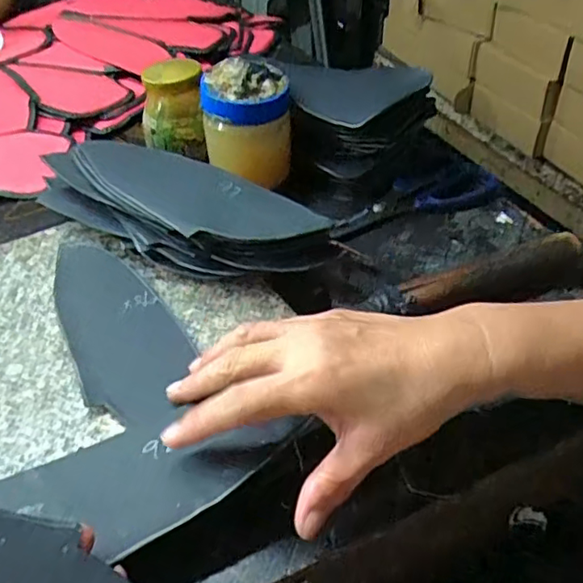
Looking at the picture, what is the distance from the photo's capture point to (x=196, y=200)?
39.7cm

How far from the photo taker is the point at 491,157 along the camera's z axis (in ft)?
3.889

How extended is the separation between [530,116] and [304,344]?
2.972 feet

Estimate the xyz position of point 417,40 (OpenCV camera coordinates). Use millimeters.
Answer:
(270, -538, 1237)

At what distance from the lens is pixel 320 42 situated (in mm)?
2109

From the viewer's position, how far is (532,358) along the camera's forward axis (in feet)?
0.902

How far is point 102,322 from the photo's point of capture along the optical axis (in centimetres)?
37.9

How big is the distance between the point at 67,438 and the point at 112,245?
0.582 ft

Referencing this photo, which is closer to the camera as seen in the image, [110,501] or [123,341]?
[110,501]

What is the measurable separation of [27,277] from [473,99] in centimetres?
100.7

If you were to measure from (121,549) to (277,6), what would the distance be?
6.801ft

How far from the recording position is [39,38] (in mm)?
750

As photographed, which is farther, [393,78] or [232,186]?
[393,78]

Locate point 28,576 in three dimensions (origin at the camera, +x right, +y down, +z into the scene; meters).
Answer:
(-0.099, 0.108, 0.217)

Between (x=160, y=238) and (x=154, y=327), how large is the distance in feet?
0.219

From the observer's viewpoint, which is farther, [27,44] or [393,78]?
[27,44]

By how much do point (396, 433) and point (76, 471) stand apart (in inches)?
6.44

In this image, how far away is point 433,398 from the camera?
270 mm

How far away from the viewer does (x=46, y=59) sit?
712 mm

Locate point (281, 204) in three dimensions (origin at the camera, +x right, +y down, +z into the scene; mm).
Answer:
(-7, -58, 388)

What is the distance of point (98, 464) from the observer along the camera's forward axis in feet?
0.979

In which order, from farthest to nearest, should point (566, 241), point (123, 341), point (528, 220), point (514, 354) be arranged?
1. point (528, 220)
2. point (566, 241)
3. point (123, 341)
4. point (514, 354)

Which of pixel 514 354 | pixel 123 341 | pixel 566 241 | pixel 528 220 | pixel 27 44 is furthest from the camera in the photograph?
pixel 27 44
